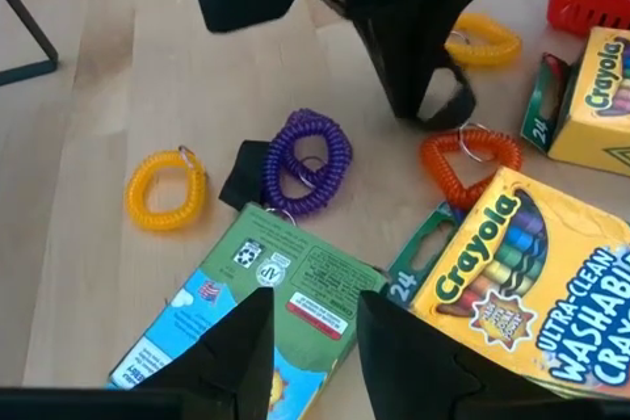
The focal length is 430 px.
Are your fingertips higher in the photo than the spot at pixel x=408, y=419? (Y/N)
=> Y
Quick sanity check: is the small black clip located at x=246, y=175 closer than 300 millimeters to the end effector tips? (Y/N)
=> Y
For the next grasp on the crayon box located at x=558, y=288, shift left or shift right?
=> right
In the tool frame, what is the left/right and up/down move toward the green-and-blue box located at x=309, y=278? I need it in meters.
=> 0.005 to the right, then 0.023 down
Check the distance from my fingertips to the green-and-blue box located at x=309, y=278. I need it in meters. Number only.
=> 0.069
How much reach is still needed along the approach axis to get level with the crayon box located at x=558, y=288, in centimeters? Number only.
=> 4.6
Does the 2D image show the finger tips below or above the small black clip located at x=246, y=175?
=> below
